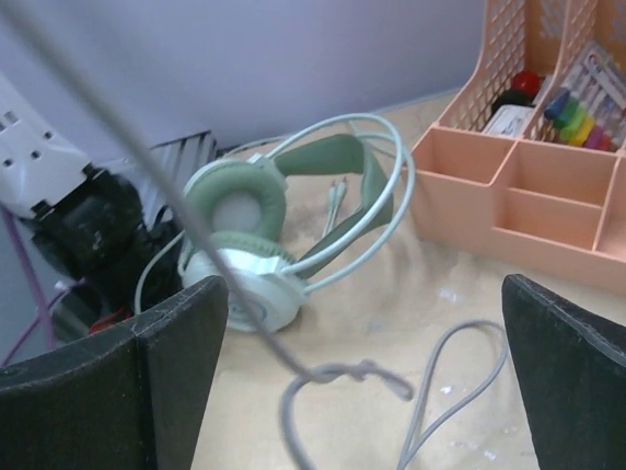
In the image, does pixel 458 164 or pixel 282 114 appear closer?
pixel 458 164

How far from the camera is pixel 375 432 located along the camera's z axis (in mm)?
343

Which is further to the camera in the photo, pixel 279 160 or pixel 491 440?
pixel 279 160

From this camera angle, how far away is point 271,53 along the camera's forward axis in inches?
25.59

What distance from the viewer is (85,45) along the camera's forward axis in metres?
0.645

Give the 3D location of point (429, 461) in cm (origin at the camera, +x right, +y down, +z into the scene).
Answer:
(8.0, 15.5, 31.6)

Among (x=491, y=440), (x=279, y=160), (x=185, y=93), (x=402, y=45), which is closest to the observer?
(x=491, y=440)

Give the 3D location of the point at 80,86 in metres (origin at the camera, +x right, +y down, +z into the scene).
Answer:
(-0.312, -0.202, 0.680)

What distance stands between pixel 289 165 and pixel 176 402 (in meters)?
0.388

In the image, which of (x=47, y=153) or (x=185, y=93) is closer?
(x=47, y=153)

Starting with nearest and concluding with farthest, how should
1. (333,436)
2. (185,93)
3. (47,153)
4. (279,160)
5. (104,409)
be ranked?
(104,409) → (333,436) → (47,153) → (279,160) → (185,93)

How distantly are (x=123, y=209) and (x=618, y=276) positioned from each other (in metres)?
0.414

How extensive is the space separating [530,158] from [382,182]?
12.9cm

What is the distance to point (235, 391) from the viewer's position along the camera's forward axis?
0.406 meters

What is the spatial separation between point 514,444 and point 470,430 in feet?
0.102

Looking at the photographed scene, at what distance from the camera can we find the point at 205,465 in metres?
0.370

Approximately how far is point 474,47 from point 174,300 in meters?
0.642

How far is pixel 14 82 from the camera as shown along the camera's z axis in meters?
0.673

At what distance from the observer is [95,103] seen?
2.275 ft

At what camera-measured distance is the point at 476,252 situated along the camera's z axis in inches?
16.59

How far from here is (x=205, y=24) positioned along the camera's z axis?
0.628m

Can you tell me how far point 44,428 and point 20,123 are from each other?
37.5cm

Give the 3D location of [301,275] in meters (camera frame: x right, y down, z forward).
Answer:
(-0.008, 0.032, 0.381)
